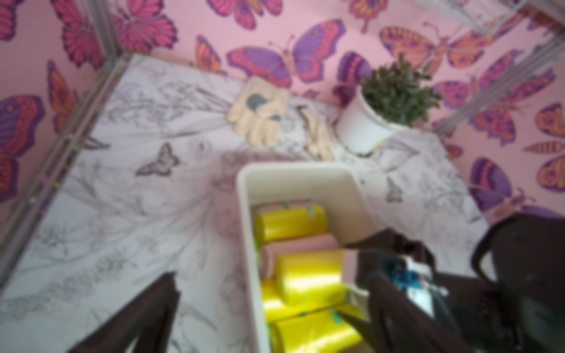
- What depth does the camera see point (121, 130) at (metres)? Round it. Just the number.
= 0.40
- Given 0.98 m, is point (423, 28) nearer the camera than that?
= Yep.
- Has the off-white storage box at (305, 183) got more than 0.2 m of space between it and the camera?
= Yep.
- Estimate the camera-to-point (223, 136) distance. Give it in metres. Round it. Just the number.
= 0.47
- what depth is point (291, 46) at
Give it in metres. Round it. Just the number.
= 0.54
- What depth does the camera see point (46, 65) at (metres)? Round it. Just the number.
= 0.36
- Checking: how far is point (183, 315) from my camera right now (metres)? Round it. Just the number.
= 0.30
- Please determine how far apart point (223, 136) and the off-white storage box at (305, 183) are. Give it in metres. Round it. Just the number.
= 0.23
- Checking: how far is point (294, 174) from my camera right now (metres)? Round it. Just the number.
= 0.32
